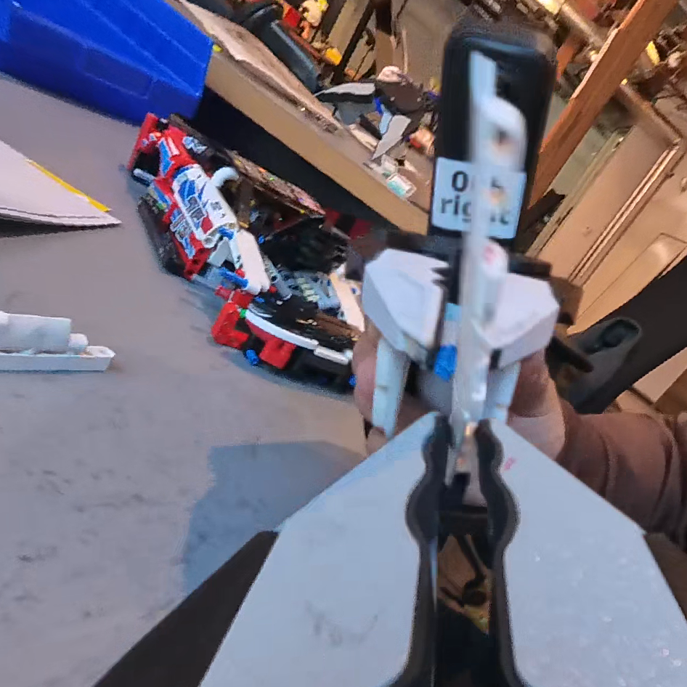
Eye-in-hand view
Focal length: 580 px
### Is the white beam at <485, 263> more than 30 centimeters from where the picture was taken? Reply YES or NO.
NO.

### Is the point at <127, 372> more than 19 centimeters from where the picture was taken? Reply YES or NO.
YES.

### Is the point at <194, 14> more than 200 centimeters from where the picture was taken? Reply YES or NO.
NO.

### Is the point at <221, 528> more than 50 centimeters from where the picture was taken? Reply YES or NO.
NO.

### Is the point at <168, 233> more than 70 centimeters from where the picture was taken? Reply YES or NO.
NO.

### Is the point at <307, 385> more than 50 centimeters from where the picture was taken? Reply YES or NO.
NO.

